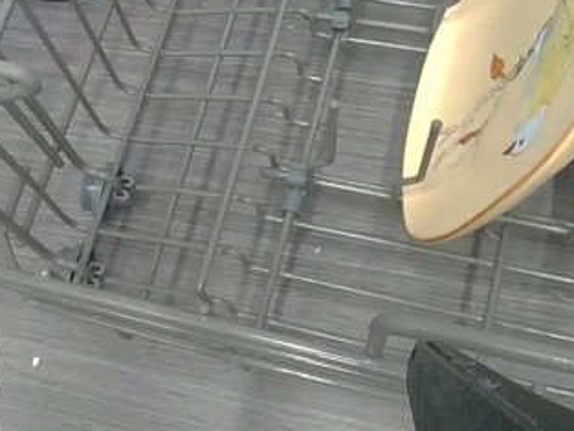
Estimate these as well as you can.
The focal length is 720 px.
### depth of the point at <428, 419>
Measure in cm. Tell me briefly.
Close to 13.7 cm.

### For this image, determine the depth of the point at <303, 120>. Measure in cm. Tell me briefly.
Roughly 44.2 cm.

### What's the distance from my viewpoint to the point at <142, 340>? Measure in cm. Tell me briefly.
Around 39.7 cm.

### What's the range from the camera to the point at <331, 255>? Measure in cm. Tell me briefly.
40.9 cm from the camera.

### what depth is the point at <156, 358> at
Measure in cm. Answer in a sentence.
I'd say 39.2 cm.

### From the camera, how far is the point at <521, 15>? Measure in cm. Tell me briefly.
34.4 cm, roughly.

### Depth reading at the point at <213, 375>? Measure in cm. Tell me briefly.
Maybe 38.8 cm.

